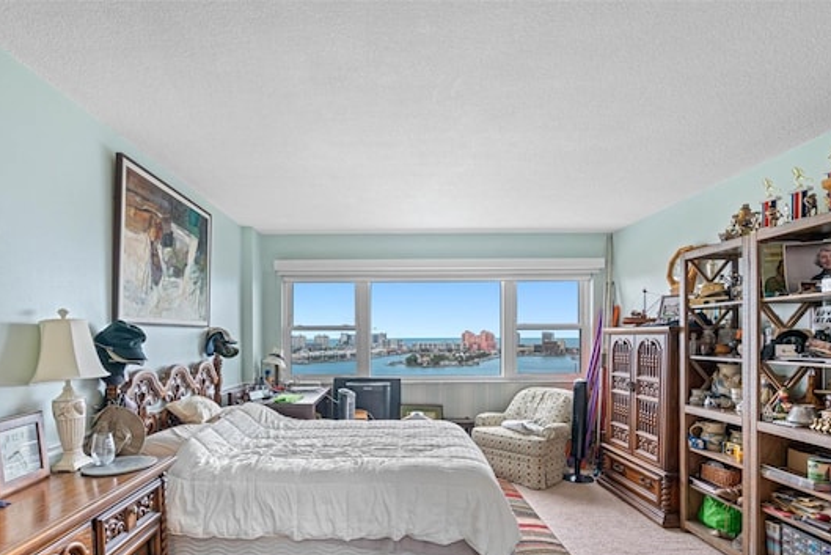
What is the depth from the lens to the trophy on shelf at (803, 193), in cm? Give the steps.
Edges: (798, 167), (802, 218)
Real size across the line of sight ≈ 28.3 cm
Apparent size = sqrt((802 - 798)^2 + (218 - 167)^2) = 51 px
Focal length ≈ 480 px
Distance from the camera = focal length * real size / apparent size = 480 * 28.3 / 51 = 266.4 cm
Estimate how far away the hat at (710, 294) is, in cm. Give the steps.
Edges: (690, 298), (729, 291)
Real size across the line of sight ≈ 27.1 cm
Apparent size = sqrt((729 - 690)^2 + (298 - 291)^2) = 40 px
Distance from the camera = focal length * real size / apparent size = 480 * 27.1 / 40 = 325.2 cm
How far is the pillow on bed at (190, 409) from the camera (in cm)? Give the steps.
Edges: (166, 409), (221, 409)
Real size across the line of sight ≈ 35.8 cm
Apparent size = 221 - 166 = 55 px
Distance from the camera = focal length * real size / apparent size = 480 * 35.8 / 55 = 312.4 cm
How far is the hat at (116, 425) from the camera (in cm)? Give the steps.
Edges: (87, 430), (146, 430)
Real size across the line of sight ≈ 29.2 cm
Apparent size = 146 - 87 = 59 px
Distance from the camera = focal length * real size / apparent size = 480 * 29.2 / 59 = 237.6 cm
